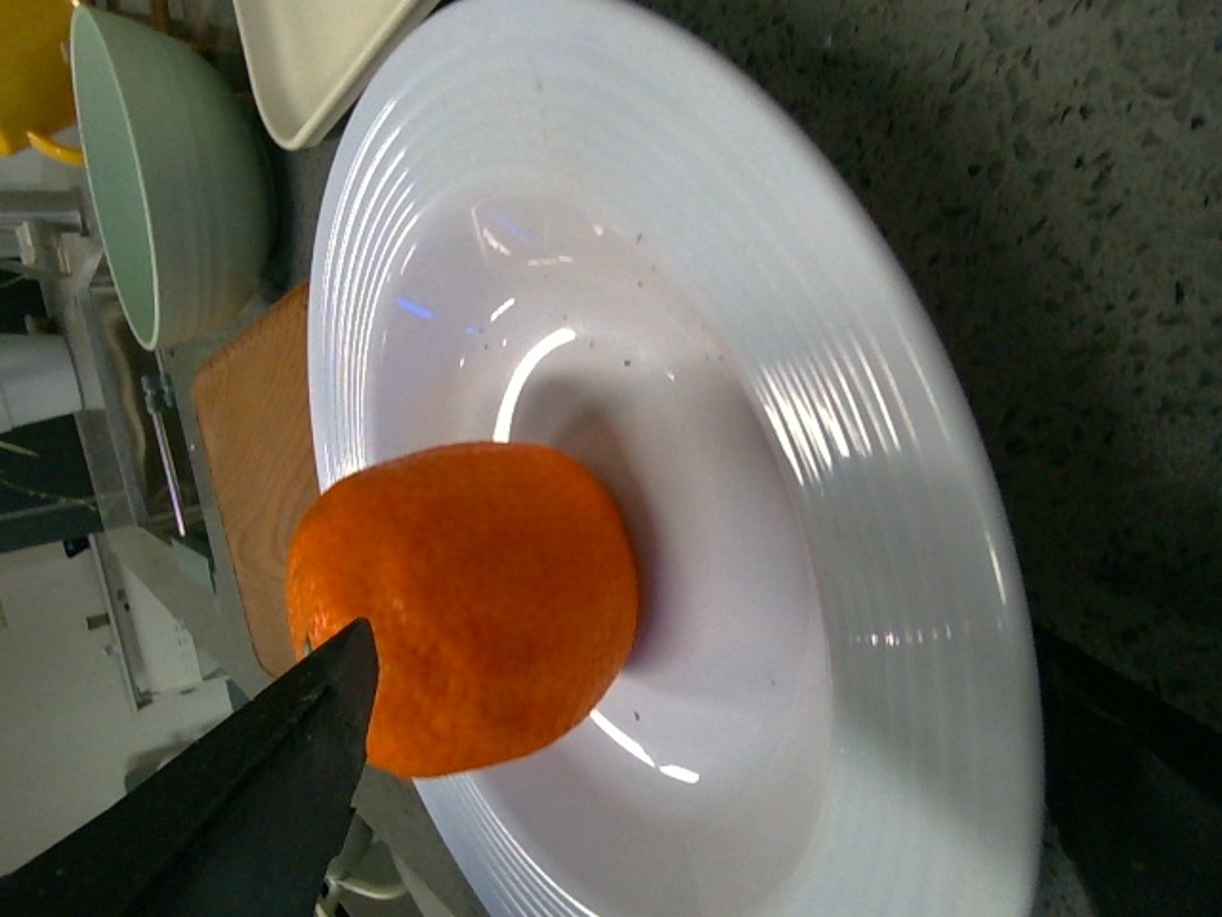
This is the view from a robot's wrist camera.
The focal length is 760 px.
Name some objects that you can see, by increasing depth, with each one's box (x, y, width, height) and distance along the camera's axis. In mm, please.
- white plate: [309, 0, 732, 917]; 136 mm
- orange fruit: [286, 443, 354, 335]; 137 mm
- white plate: [233, 0, 204, 149]; 261 mm
- light green bowl: [71, 6, 202, 344]; 274 mm
- wooden cutting board: [193, 285, 126, 391]; 384 mm

